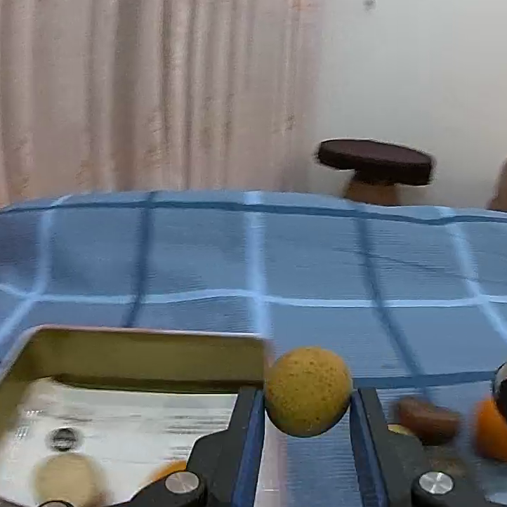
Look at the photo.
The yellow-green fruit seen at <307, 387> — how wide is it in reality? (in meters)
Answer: 0.024 meters.
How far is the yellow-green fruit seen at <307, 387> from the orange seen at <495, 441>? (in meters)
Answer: 0.155 meters.
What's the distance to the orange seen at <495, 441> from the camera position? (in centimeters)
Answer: 21.2 centimeters.
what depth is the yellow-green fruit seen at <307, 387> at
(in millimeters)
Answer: 113 millimeters.
